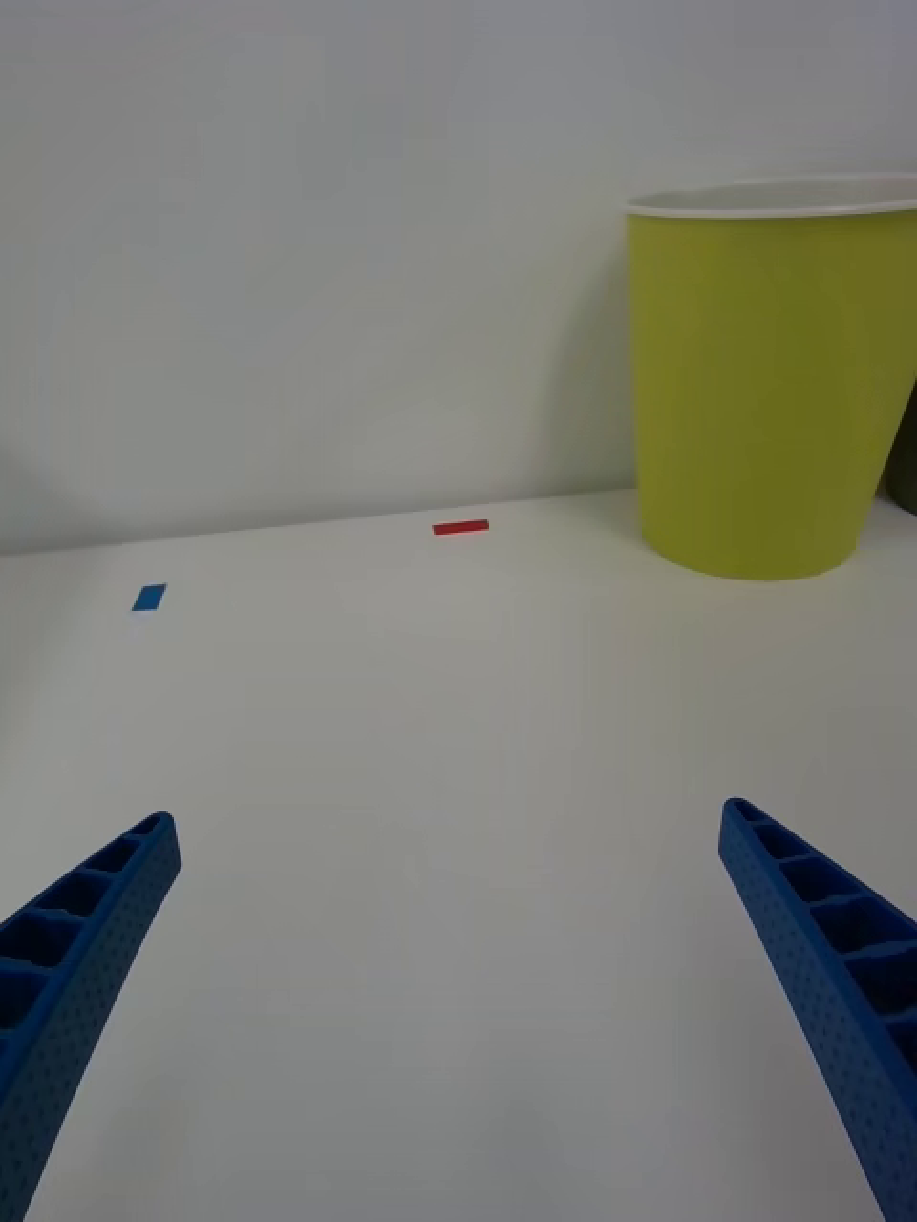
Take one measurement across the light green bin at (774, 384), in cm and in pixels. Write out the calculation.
Physical size ≈ 27.9 cm
Opposite edges: (771, 186), (771, 579)
Size in pixels = 579 - 186 = 393 px
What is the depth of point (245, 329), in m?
0.570
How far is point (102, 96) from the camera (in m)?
0.495
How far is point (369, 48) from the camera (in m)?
0.492
